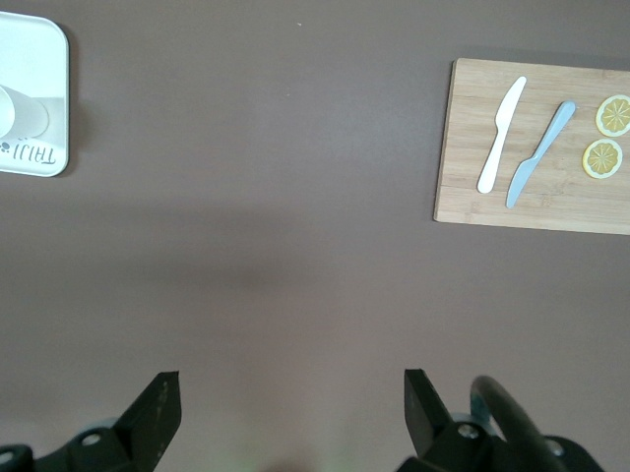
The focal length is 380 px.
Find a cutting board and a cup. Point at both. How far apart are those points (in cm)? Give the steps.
Cutting board: at (561, 199), depth: about 59.0 cm
Cup: at (23, 113), depth: about 50.0 cm
Offset in the image plane: about 77.9 cm
Depth offset = 59.0 - 50.0 = 9.0 cm
Total distance = sqrt(offset in the image plane^2 + depth offset^2) = sqrt(77.9^2 + 9.0^2) = 78.4 cm
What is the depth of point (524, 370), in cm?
65.5
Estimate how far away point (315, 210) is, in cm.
59.7
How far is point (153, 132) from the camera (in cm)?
57.0
